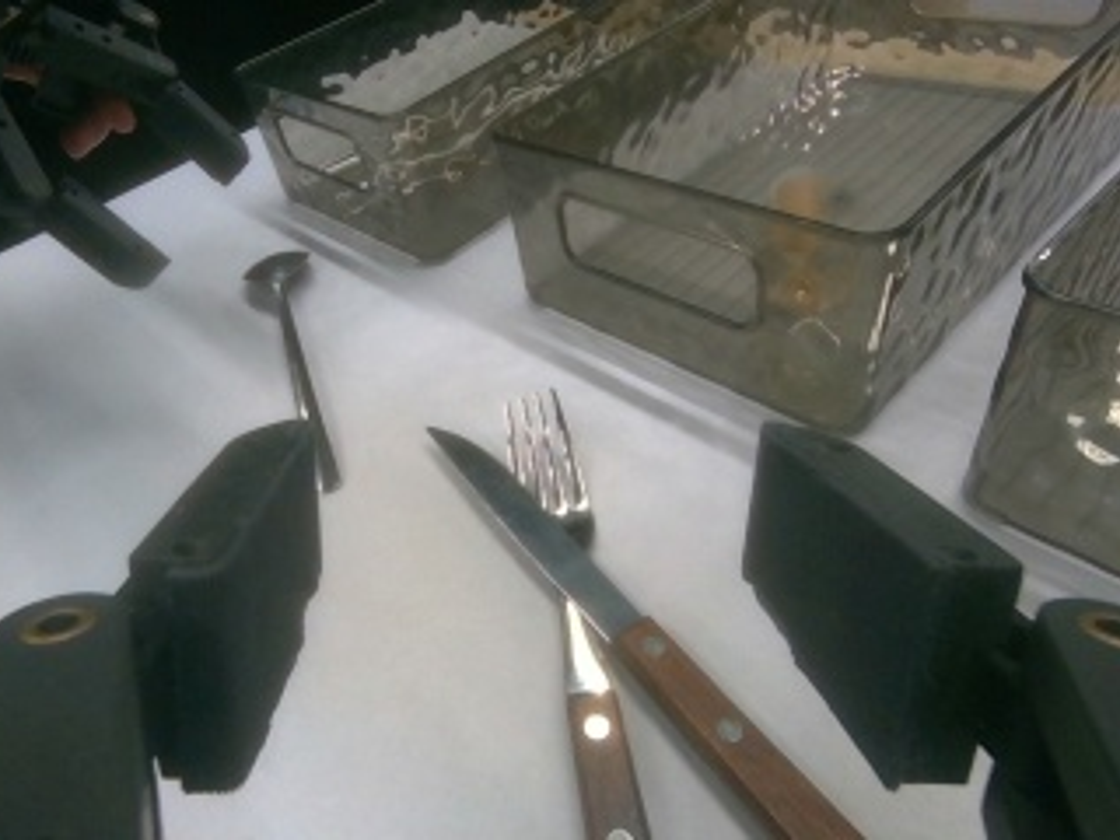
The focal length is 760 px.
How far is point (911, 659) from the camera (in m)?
0.071
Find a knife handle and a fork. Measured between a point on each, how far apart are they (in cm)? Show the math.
Knife handle: at (729, 754), depth ≈ 17.5 cm
Fork: at (544, 467), depth ≈ 26.4 cm
Gap in the image plane ≈ 6.9 cm
Depth gap = 26.4 − 17.5 = 8.9 cm
Distance = √(gap in the image plane² + depth gap²) = √(6.9² + 8.9²) = 11.3 cm
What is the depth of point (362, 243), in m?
0.403
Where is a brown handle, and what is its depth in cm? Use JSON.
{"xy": [610, 806], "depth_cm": 17.3}
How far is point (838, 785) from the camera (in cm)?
17.5
